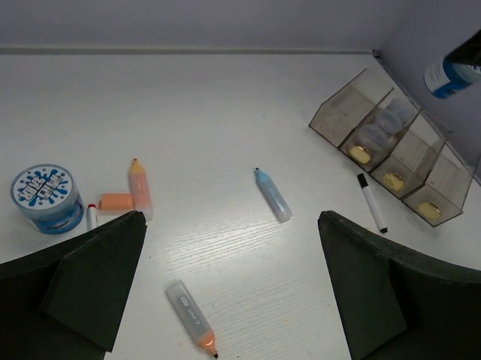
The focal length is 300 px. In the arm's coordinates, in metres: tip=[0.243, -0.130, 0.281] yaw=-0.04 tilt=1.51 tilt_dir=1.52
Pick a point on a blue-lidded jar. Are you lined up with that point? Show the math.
Blue-lidded jar: pixel (43, 191)
Going straight down, the gripper lands at: (182, 318)
Offset right in the picture ≈ -0.173 m
Offset up in the picture ≈ 0.108 m
Picture right, in the arm's axes = (cos(yaw), sin(yaw)) = (cos(-0.04), sin(-0.04)) = (0.999, -0.040)
Picture up, in the arm's axes = (-sin(yaw), cos(yaw)) = (0.040, 0.999)
Move = offset right × picture right + offset up × picture up = -0.173 × (0.999, -0.040) + 0.108 × (0.040, 0.999) = (-0.169, 0.115) m
Target = tip + move = (0.243, -0.130) + (-0.169, 0.115) = (0.074, -0.015) m
Distance to move = √((-0.169)² + 0.115²) = 0.204 m
Lined up (within 0.02 m)? 0.204 ≥ 0.02, so no
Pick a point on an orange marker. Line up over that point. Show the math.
Orange marker: pixel (137, 175)
Going straight down, the gripper lands at: (182, 318)
Offset right in the picture ≈ -0.089 m
Offset up in the picture ≈ 0.188 m
Picture right, in the arm's axes = (cos(yaw), sin(yaw)) = (cos(-0.04), sin(-0.04)) = (0.999, -0.040)
Picture up, in the arm's axes = (-sin(yaw), cos(yaw)) = (0.040, 0.999)
Move = offset right × picture right + offset up × picture up = -0.089 × (0.999, -0.040) + 0.188 × (0.040, 0.999) = (-0.081, 0.191) m
Target = tip + move = (0.243, -0.130) + (-0.081, 0.191) = (0.162, 0.061) m
Distance to move = √((-0.081)² + 0.191²) = 0.207 m
Lined up already (within 0.02 m)? 0.207 ≥ 0.02, so no
